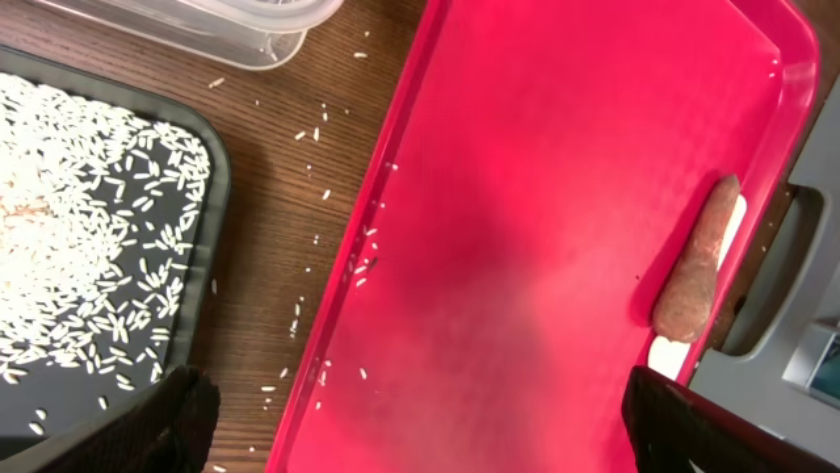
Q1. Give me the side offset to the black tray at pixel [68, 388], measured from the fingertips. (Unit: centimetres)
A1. left 15.6

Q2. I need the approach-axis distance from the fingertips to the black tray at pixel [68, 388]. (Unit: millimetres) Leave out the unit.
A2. 68

